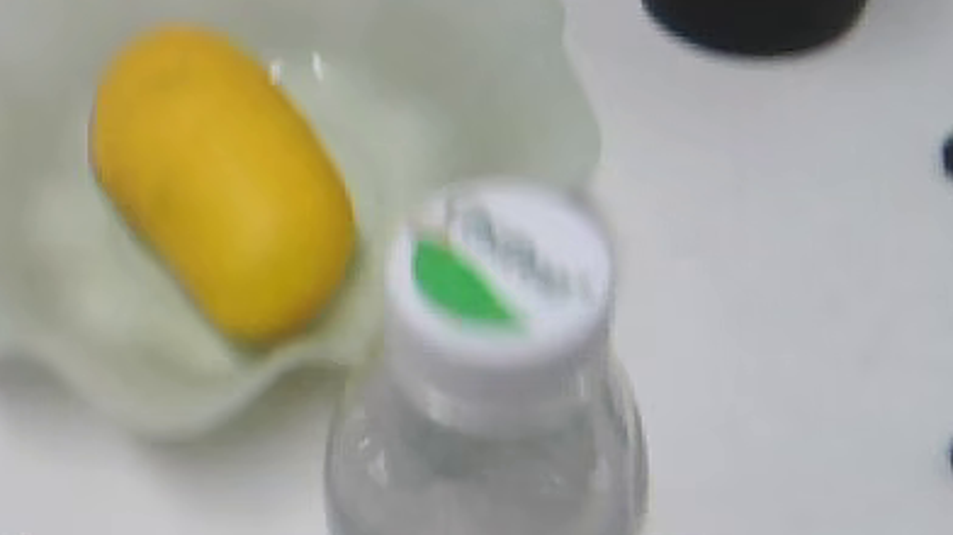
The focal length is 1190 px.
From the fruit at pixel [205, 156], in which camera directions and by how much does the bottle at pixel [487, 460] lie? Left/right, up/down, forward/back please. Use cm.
right by 5.6 centimeters, then down by 6.7 centimeters, then back by 15.2 centimeters
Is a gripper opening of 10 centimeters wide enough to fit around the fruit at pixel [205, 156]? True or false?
true
